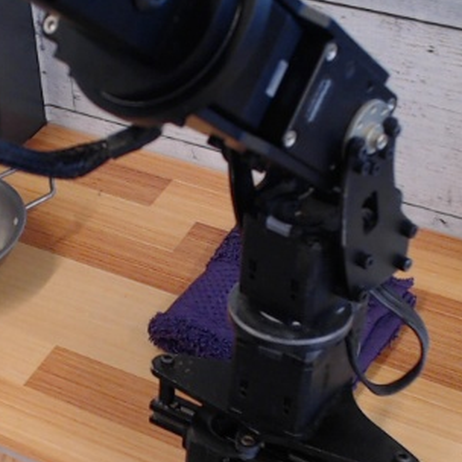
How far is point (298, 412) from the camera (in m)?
0.300
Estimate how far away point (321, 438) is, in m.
0.309
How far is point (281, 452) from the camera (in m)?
0.329
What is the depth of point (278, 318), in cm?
28.5
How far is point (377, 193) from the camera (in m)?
0.260
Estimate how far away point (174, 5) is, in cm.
17.5
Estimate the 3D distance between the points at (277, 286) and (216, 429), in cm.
7.4
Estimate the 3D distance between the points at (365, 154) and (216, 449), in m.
0.129
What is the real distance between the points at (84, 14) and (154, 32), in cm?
1.8
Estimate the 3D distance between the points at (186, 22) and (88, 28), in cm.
2.0
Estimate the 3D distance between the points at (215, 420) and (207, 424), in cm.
0.4
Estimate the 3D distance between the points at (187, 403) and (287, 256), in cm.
9.7
